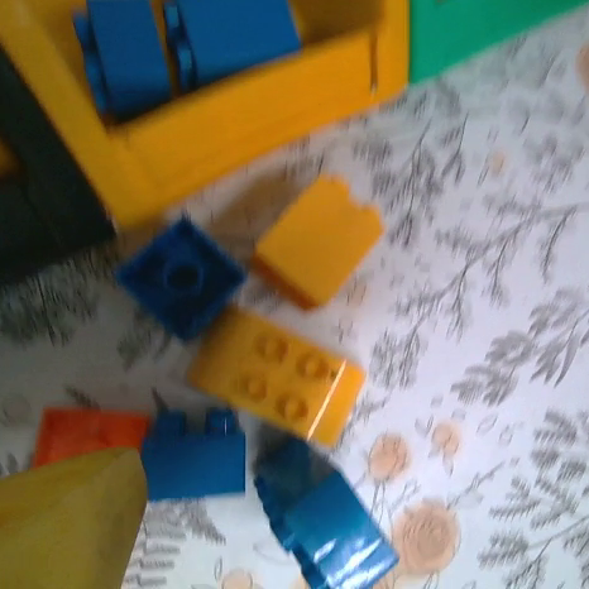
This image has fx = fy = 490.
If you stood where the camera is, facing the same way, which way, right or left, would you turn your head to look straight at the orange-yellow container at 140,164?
left
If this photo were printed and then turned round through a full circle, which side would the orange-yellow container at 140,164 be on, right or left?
left
